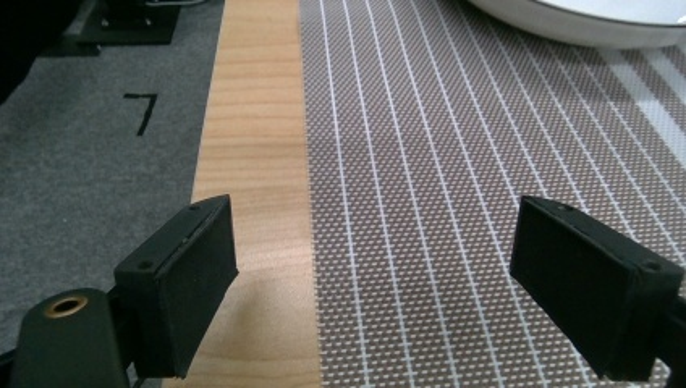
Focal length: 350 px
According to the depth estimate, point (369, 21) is 18 centimetres from the camera.
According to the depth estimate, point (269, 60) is 17 centimetres from the camera.
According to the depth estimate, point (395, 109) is 15 centimetres from the camera.
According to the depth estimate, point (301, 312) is 11 centimetres from the camera.
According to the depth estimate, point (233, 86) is 16 centimetres from the camera.
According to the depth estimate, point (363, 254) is 12 centimetres from the camera.
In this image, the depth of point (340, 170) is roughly 14 centimetres.
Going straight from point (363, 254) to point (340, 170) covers 4 centimetres.
